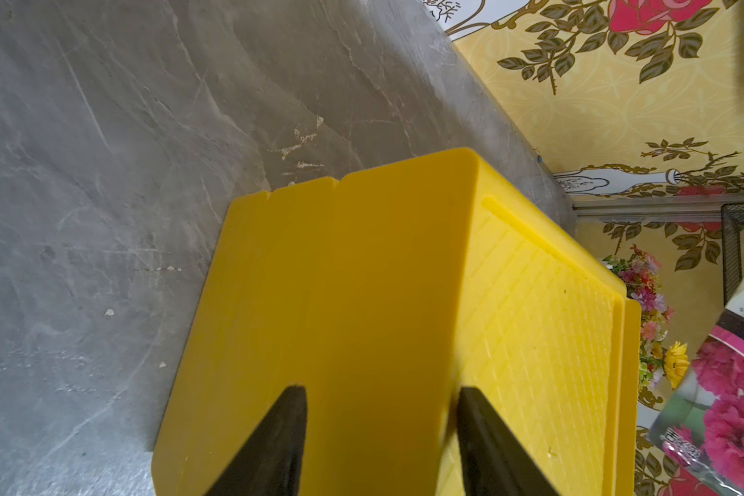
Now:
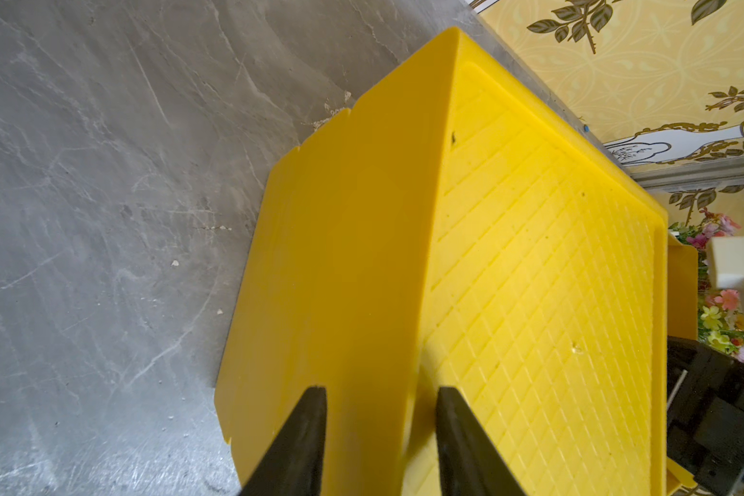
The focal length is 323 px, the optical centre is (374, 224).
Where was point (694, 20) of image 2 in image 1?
[641, 80]
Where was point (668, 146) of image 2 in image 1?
[607, 182]
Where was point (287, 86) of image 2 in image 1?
[254, 108]
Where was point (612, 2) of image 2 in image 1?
[575, 52]
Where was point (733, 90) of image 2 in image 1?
[664, 142]
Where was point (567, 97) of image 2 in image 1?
[526, 130]
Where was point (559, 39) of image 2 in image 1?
[525, 77]
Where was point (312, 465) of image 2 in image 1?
on the gripper
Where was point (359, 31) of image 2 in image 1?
[335, 52]
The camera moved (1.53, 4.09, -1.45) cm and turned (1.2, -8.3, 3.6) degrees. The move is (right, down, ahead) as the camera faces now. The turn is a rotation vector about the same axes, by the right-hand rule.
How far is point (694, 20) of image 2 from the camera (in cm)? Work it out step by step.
In image 1: (641, 80)
Lens distortion: small, but non-square pixels can throw off triangulation
Estimated depth ≈ 42.9 cm
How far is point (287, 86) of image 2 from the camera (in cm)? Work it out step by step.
In image 1: (254, 108)
Lens distortion: small, but non-square pixels can throw off triangulation
Estimated depth ≈ 30.6 cm
